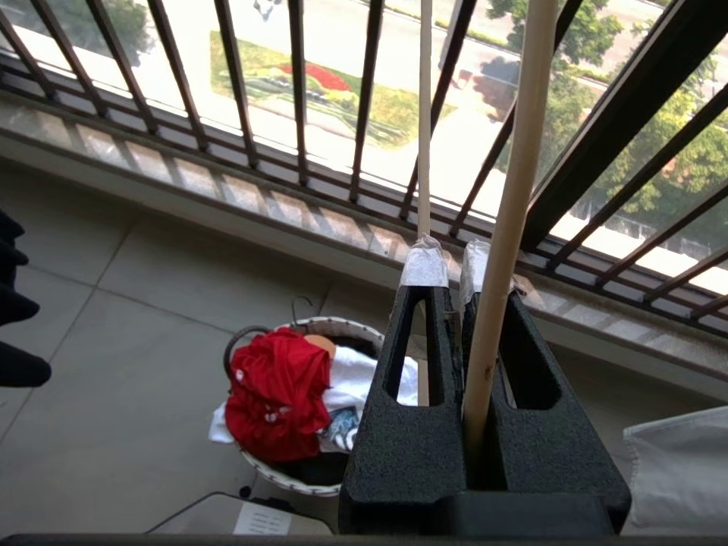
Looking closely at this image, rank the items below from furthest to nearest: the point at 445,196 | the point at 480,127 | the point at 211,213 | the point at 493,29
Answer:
the point at 211,213
the point at 445,196
the point at 480,127
the point at 493,29

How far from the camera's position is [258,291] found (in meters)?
1.40

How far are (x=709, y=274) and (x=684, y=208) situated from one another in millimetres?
267

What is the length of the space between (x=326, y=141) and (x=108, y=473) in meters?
0.94

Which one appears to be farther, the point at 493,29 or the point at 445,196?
the point at 445,196

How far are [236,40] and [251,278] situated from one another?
68.1cm

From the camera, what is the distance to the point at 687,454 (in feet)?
2.53

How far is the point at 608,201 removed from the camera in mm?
921

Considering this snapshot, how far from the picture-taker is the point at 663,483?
0.78 metres

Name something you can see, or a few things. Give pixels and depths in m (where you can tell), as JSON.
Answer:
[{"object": "basket", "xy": [318, 477], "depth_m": 0.962}, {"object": "red garment", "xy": [277, 393], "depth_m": 0.898}, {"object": "white shirt", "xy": [362, 383]}, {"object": "floor", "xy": [113, 304], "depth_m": 1.369}]

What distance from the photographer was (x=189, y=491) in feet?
4.02

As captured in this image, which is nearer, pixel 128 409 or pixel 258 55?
pixel 258 55

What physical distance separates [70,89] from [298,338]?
0.82 metres

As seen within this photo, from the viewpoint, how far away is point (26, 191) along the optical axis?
4.763ft

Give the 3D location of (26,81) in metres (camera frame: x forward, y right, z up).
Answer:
(1.228, -0.781, 0.447)

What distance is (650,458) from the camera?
2.797ft

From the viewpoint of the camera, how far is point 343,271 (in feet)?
4.39

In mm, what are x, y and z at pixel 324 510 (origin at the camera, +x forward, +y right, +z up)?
(1149, -87, -547)
